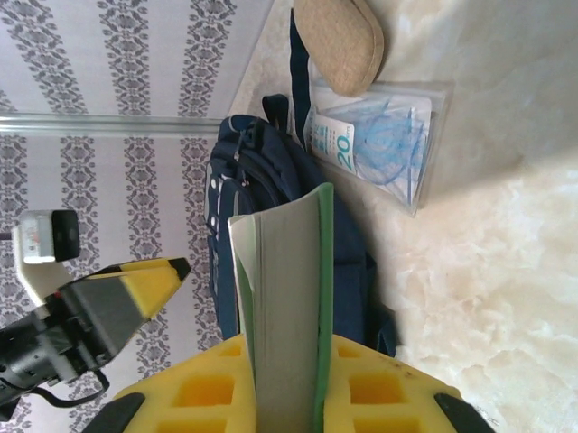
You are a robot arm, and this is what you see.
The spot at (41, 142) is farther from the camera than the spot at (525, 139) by 60.8 cm.
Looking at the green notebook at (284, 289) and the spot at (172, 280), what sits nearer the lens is the green notebook at (284, 289).
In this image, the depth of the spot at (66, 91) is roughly 70.9 cm.
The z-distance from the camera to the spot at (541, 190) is 17.7 cm.
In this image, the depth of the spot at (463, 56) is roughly 21.3 cm.
